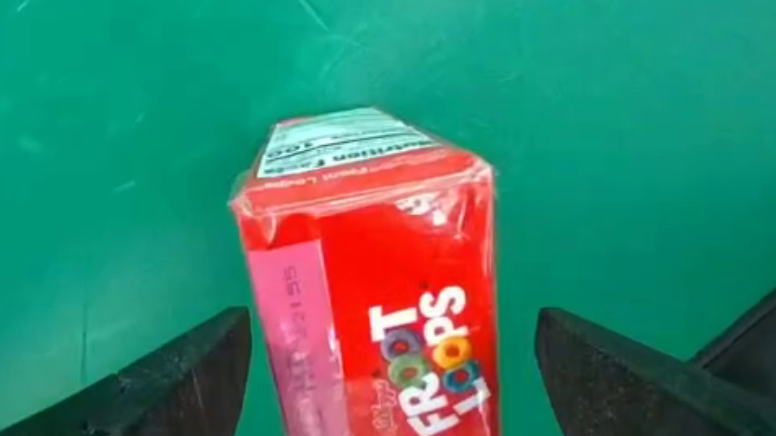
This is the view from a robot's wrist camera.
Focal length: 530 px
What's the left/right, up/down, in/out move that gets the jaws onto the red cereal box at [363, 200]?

Left: 0.3 inches, up: 1.3 inches and back: 0.6 inches

